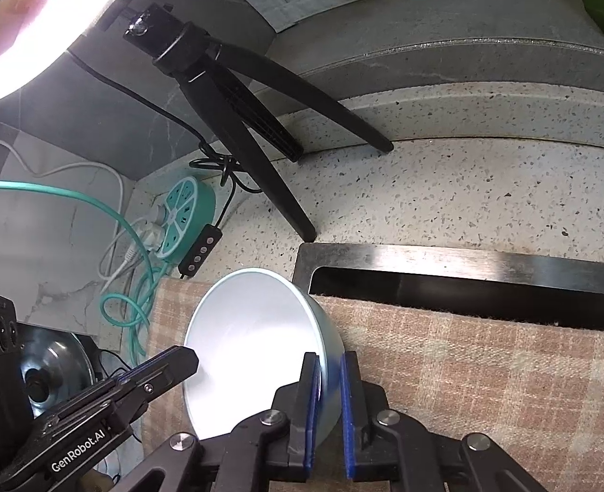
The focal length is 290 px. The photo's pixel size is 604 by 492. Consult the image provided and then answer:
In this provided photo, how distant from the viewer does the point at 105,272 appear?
0.440 metres

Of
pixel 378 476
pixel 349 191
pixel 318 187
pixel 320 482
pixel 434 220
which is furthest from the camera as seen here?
pixel 318 187

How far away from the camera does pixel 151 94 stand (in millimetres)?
242

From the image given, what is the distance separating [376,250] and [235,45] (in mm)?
167

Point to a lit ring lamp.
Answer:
[11,27]

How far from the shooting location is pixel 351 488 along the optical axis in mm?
129

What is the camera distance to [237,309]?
0.568ft

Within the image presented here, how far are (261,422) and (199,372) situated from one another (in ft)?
0.373

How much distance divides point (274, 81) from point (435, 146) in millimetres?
135

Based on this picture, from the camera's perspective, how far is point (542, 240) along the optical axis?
142 millimetres

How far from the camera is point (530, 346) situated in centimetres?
10.5

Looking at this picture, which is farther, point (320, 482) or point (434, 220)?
point (434, 220)

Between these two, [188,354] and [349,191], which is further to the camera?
[349,191]

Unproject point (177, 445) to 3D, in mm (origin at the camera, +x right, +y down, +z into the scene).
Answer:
(-35, 51, 59)

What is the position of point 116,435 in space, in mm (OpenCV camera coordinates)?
(-87, 80, 91)

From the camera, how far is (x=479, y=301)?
15.6cm

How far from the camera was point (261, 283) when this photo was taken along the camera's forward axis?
0.158 meters

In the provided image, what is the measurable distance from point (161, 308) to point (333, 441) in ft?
0.785
